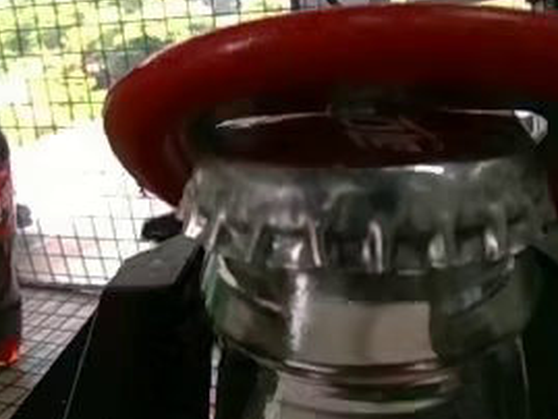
Prompt: Point to the crown cap. (Use absent if it's out of view.)
Response: (x=366, y=222)

Prompt: So is the surface at (x=480, y=295) further from the camera than 1 inch, would you say? (yes/no)
Response: yes

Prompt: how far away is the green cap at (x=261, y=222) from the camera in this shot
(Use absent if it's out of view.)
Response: absent

